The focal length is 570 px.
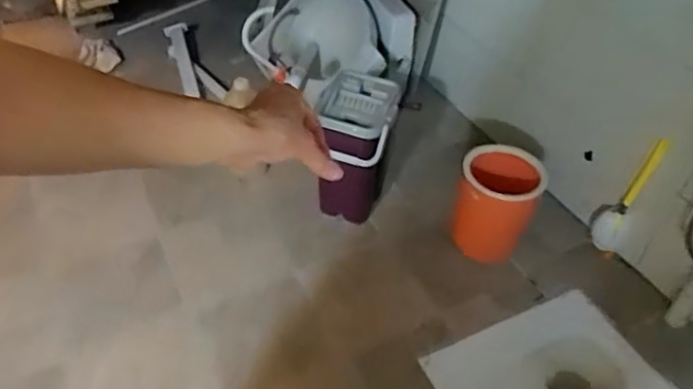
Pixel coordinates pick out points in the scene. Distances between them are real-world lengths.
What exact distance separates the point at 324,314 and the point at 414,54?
3.499 ft

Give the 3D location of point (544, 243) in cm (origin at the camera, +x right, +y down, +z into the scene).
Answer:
(58.7, 14.4, 169.0)

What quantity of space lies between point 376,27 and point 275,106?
5.380 ft

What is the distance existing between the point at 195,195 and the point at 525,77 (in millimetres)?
1109

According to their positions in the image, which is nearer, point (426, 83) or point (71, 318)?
point (71, 318)

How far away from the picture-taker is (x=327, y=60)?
222.5cm

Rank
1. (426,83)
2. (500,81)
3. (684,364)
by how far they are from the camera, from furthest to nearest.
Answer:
1. (426,83)
2. (500,81)
3. (684,364)

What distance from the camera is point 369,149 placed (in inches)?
59.20

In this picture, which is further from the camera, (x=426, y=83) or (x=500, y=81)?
(x=426, y=83)

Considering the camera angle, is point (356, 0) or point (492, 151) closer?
point (492, 151)

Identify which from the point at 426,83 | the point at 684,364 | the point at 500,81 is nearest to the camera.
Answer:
the point at 684,364

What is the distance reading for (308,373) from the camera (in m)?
1.364

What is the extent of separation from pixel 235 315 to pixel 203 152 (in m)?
1.092

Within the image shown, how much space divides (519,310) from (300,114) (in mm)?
1165

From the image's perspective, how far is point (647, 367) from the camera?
143.2cm

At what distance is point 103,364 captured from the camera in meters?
1.360

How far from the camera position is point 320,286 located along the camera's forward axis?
5.013ft

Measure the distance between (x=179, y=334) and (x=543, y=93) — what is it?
131.2cm

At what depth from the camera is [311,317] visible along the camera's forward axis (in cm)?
145.5

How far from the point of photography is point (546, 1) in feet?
5.723

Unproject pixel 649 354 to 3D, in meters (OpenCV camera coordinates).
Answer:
(0.808, 0.426, 1.505)

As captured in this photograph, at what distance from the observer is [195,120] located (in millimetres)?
434

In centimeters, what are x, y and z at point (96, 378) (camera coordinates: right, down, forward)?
(-57.8, 42.7, 133.8)
